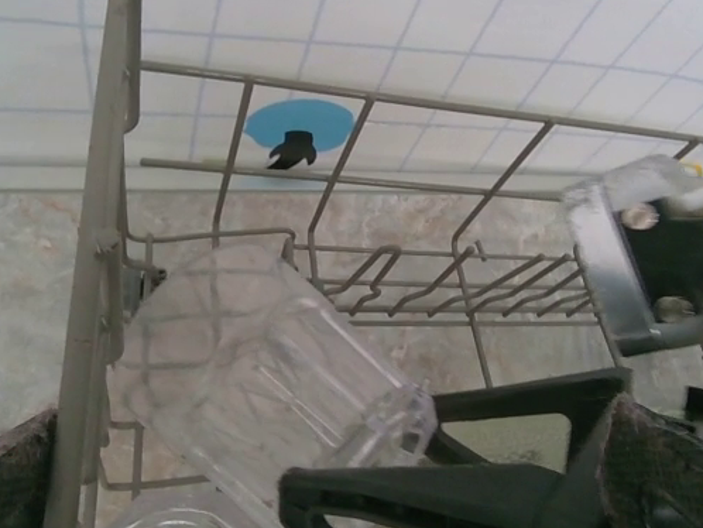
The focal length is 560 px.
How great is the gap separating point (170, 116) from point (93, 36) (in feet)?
0.264

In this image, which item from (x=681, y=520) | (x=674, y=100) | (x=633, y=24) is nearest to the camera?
(x=681, y=520)

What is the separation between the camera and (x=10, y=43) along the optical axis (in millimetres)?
319

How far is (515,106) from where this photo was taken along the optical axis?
0.481m

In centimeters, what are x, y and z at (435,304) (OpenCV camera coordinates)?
(6.3, 3.0, 42.3)

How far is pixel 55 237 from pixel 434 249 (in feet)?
0.916

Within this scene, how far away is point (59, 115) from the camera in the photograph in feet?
1.222

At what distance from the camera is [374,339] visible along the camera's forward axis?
392 millimetres

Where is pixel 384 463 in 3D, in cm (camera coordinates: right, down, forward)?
(1.1, 6.6, 18.5)

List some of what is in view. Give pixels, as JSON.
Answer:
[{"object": "tilted clear cup", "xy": [257, 372]}]

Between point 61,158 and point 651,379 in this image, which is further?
point 651,379

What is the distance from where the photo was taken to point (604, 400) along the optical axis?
170mm

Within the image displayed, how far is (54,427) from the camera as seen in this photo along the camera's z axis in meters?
0.089

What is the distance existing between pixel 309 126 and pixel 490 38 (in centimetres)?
15.2

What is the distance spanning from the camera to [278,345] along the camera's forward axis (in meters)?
0.199

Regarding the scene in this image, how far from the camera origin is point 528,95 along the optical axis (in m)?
0.473

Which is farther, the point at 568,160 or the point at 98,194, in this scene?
the point at 568,160

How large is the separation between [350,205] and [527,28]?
0.614ft
